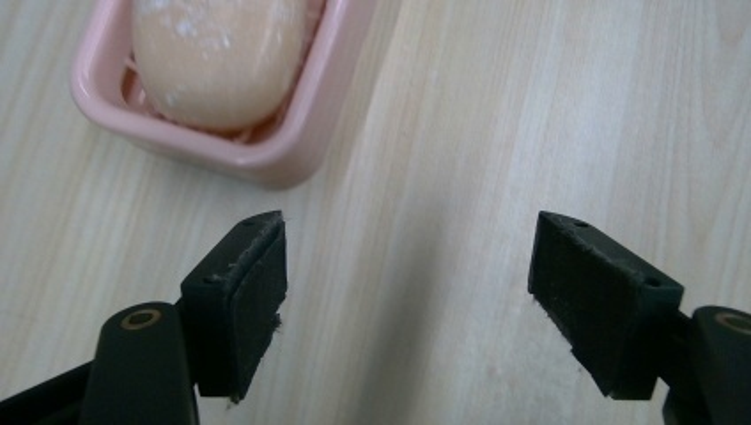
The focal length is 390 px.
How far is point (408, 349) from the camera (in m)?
0.15
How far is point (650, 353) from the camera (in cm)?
6.9
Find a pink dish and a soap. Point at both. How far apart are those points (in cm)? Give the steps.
Pink dish: at (271, 154), depth ≈ 12.4 cm
Soap: at (216, 48), depth ≈ 11.6 cm
Difference across the image ≈ 3.4 cm
Depth difference = 12.4 - 11.6 = 0.8 cm
Straight-line distance = √(difference across the image² + depth difference²) = √(3.4² + 0.8²) = 3.5 cm
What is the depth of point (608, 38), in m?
0.16
